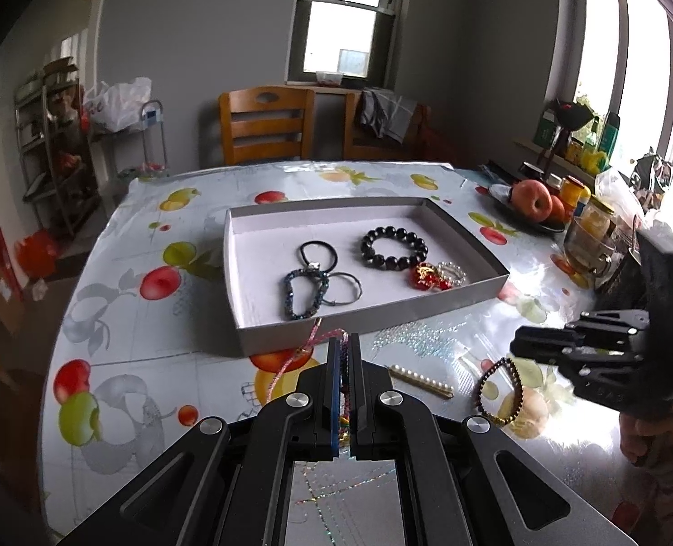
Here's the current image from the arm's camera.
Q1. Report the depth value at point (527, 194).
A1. About 0.436 meters.

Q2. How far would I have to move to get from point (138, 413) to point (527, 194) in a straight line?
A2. About 0.650 meters.

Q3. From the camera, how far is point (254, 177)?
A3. About 0.487 meters.

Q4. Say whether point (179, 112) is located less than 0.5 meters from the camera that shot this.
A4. No.

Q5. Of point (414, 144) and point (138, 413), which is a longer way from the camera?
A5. Point (414, 144).

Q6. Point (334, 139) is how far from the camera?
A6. About 1.222 meters.

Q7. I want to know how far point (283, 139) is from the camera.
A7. About 1.166 meters.

